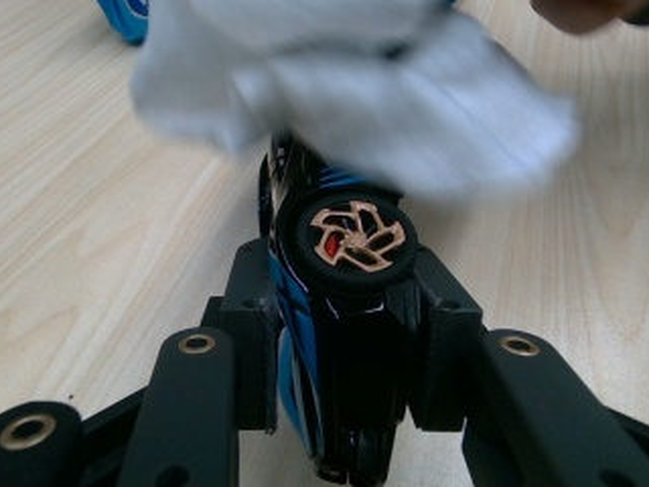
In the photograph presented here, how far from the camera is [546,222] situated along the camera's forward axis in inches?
6.66

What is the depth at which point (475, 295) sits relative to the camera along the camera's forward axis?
14.8cm

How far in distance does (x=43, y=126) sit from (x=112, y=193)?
7.0cm

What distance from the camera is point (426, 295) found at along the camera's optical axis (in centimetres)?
7.8

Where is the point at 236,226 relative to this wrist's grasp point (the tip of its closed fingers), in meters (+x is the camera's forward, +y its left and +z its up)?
(0.054, 0.035, 0.014)

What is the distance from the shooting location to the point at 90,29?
0.27m

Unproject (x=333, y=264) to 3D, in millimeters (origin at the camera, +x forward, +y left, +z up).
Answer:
(77, -1, -4)

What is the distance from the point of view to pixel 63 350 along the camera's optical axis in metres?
0.13

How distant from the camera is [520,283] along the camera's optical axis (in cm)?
15.1

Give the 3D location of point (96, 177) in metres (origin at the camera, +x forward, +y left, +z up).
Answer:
(0.185, 0.100, 0.029)

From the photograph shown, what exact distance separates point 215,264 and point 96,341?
0.152 ft

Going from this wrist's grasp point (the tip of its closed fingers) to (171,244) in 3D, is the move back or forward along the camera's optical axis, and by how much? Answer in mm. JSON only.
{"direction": "forward", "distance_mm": 47}

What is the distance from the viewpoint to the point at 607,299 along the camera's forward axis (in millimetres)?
148

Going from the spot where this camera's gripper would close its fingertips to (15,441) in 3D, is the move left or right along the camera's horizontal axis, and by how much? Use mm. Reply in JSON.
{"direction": "left", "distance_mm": 39}

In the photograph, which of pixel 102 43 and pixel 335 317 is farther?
pixel 102 43

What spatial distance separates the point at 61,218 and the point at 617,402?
0.20 meters

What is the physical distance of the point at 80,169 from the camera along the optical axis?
0.617ft

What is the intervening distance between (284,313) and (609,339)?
11.1 cm

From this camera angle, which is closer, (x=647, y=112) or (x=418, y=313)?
(x=418, y=313)

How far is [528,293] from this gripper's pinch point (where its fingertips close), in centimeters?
7.5

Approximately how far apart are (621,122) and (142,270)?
216mm

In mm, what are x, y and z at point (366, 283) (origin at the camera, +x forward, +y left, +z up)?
(76, -7, -7)

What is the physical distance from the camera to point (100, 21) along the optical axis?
0.28 m

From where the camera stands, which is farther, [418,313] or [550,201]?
[550,201]

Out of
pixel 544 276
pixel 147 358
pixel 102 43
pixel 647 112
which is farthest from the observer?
pixel 102 43

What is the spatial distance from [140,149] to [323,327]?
159 mm

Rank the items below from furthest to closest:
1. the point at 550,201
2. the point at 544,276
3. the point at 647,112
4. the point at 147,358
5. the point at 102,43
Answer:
the point at 102,43, the point at 647,112, the point at 550,201, the point at 544,276, the point at 147,358
